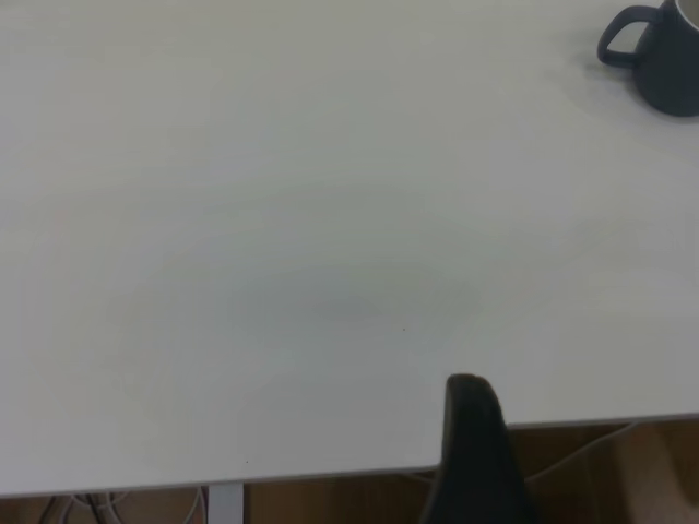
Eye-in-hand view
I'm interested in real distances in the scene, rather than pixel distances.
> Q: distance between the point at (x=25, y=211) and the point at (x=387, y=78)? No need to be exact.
approximately 31 cm
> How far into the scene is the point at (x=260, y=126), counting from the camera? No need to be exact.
approximately 56 cm
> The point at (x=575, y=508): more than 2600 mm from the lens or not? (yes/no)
no
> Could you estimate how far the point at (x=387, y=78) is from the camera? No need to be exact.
approximately 58 cm
